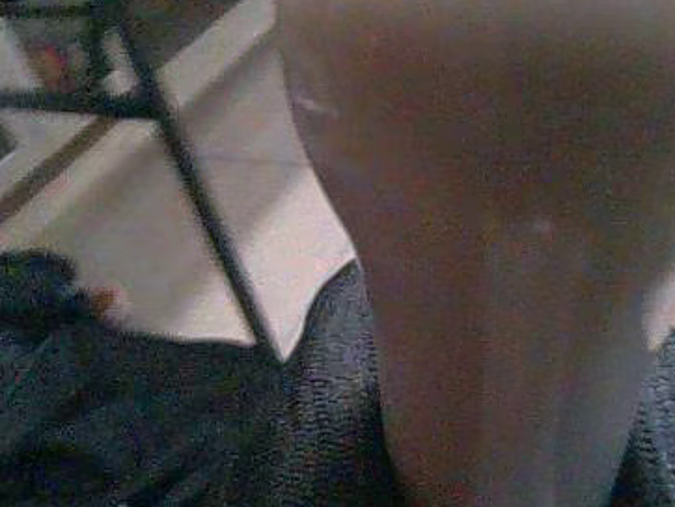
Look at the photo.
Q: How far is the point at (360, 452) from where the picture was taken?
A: 6.2 cm
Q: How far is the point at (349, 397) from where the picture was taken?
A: 6.5 cm
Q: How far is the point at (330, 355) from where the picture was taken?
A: 6.9 cm
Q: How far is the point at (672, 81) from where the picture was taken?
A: 5.5 cm
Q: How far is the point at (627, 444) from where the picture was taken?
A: 6.1 cm
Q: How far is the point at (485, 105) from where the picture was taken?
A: 5.7 cm
